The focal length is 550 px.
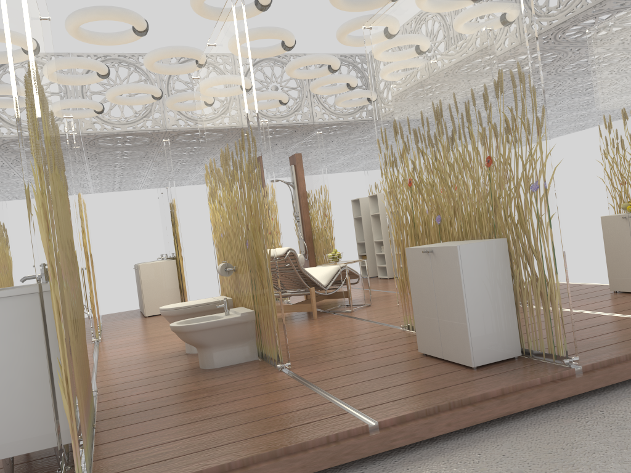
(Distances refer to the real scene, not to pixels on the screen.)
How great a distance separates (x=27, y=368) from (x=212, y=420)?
952 millimetres

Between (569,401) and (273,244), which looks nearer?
(569,401)

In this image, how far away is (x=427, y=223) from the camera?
4.08 meters

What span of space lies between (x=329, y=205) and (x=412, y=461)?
6865 millimetres

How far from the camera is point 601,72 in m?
5.40

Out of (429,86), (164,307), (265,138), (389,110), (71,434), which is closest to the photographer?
(71,434)

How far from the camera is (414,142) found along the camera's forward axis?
4108mm

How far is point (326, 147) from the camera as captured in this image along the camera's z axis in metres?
12.0

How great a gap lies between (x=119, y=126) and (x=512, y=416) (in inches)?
284

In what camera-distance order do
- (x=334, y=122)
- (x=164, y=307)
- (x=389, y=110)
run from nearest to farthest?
(x=389, y=110)
(x=164, y=307)
(x=334, y=122)

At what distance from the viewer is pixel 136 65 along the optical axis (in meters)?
8.36

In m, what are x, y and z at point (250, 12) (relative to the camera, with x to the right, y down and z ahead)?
(-0.60, -2.07, 5.06)

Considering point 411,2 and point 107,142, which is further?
point 107,142

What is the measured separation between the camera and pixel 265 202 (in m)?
3.80

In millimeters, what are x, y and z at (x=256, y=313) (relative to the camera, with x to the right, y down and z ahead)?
(-443, 582, 4111)

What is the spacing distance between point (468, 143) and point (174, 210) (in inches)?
222

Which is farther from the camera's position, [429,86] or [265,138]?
[265,138]

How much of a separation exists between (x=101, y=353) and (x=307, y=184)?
5.24 metres

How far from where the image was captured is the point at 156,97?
24.0ft

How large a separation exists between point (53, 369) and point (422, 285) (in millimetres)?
2262

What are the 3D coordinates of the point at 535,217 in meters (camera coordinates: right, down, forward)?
(1.23, -0.11, 3.05)

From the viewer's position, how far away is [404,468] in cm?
237

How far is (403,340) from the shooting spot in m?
4.20
